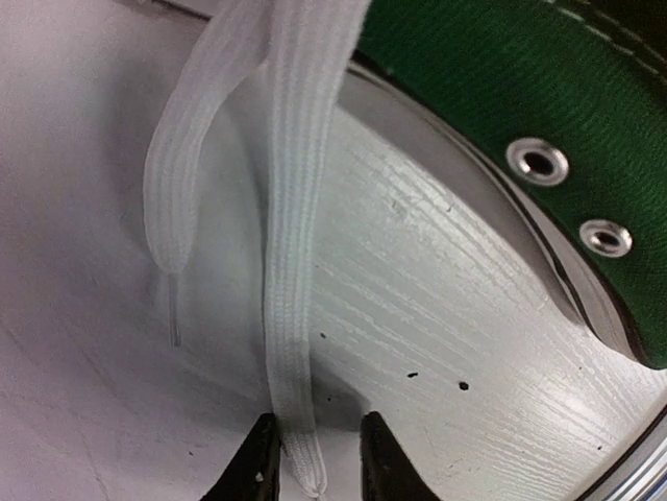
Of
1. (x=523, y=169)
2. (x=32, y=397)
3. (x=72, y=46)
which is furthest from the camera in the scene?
(x=32, y=397)

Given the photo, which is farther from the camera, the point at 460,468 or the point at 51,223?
the point at 460,468

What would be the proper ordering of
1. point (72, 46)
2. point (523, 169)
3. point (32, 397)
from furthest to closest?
point (32, 397), point (72, 46), point (523, 169)

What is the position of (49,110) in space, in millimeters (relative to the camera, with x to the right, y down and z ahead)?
(-70, -34, 67)

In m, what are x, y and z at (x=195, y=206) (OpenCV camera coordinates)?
(-0.029, -0.008, 0.076)

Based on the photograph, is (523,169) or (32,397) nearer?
(523,169)

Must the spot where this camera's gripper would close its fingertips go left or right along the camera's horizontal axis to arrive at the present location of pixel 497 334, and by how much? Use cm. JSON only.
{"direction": "right", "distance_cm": 4.8}

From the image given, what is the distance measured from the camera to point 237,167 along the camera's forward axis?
0.074 m

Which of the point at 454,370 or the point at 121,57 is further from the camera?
the point at 454,370

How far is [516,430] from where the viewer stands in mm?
102

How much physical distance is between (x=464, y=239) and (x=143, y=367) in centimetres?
9.2

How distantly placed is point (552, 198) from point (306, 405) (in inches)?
3.14

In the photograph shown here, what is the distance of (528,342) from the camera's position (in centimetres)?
9.1

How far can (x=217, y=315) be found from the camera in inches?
3.27

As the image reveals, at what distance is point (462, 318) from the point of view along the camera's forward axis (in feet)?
0.286

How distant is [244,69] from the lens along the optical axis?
0.067 meters

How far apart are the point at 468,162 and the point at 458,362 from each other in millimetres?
54

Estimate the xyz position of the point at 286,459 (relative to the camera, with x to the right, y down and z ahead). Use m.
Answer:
(-0.012, 0.068, 0.098)

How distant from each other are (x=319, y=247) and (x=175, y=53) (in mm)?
55

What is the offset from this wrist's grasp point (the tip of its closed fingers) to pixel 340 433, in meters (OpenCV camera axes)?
(0.004, 0.004, 0.002)

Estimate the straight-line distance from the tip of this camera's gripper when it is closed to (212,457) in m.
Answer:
0.040

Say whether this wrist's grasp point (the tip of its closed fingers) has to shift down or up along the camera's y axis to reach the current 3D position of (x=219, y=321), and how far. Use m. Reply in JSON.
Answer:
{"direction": "up", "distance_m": 0.033}

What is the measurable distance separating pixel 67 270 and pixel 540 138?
0.347ft

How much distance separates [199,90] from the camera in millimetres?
69

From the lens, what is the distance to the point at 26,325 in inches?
3.21

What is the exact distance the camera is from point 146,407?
0.296ft

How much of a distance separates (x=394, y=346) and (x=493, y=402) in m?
0.044
